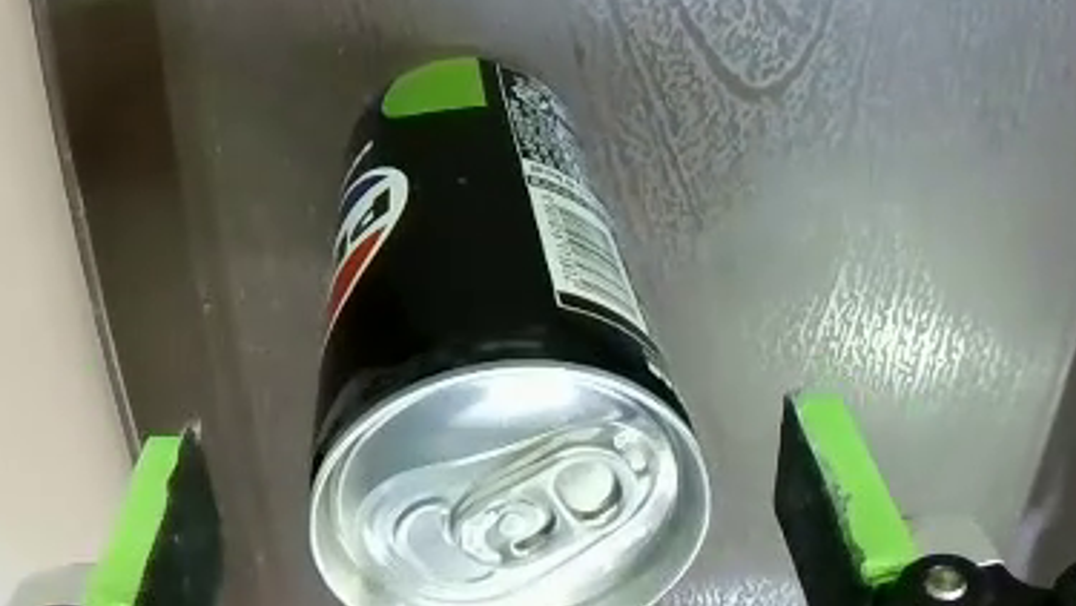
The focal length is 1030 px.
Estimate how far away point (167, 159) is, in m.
0.225
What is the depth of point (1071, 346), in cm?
28.2
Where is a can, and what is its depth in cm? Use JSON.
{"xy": [512, 501], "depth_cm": 12.7}
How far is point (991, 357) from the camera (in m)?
0.278
